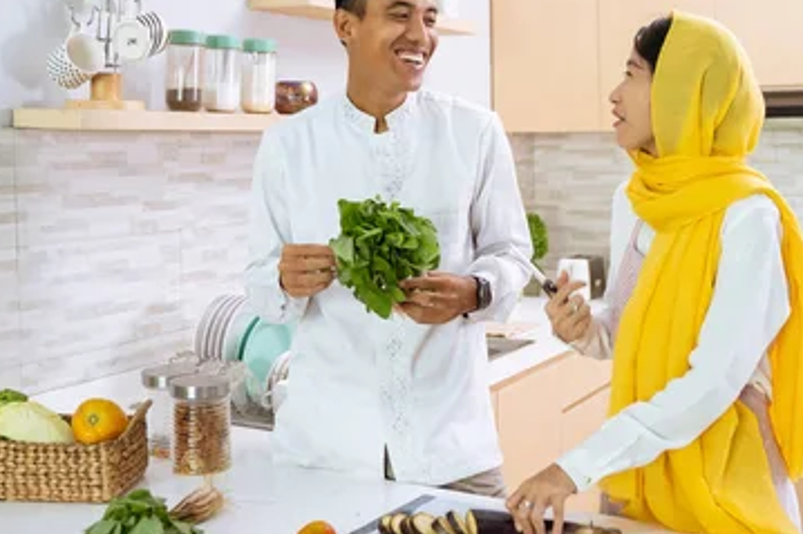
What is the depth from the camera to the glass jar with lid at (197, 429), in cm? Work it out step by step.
Edges: (200, 370), (200, 475)
Actual span parallel to the image plane ≈ 19.5 cm
Span in pixels = 475 − 370 = 105 px
Focal length ≈ 1090 px
Distance = focal length × actual span ÷ span in pixels = 1090 × 19.5 ÷ 105 = 202.4 cm
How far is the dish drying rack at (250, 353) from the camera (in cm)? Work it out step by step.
Edges: (242, 295), (242, 424)
Actual span parallel to the image plane ≈ 32.3 cm
Span in pixels = 424 − 295 = 129 px
Distance = focal length × actual span ÷ span in pixels = 1090 × 32.3 ÷ 129 = 272.9 cm
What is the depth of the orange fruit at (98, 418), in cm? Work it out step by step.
Edges: (70, 421), (128, 421)
Actual span parallel to the image plane ≈ 10.4 cm
Span in pixels = 128 − 70 = 58 px
Distance = focal length × actual span ÷ span in pixels = 1090 × 10.4 ÷ 58 = 195.4 cm
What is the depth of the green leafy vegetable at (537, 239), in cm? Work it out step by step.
Edges: (534, 211), (541, 259)
Actual span parallel to the image plane ≈ 19.1 cm
Span in pixels = √((541 − 534)² + (259 − 211)²) = 49 px
Distance = focal length × actual span ÷ span in pixels = 1090 × 19.1 ÷ 49 = 424.9 cm
